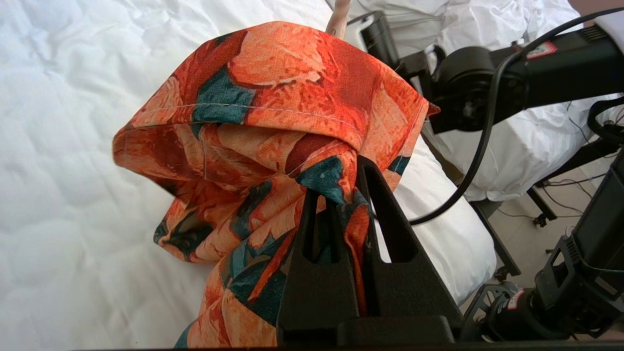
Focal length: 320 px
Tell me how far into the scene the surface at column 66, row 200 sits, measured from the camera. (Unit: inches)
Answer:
14.6 inches
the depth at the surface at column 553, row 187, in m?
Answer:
2.022 meters
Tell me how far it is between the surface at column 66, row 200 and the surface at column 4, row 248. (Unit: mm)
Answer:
71 millimeters
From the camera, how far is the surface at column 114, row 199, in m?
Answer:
0.393 meters
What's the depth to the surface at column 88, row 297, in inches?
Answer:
13.1 inches
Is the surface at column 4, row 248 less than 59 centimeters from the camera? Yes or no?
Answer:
Yes
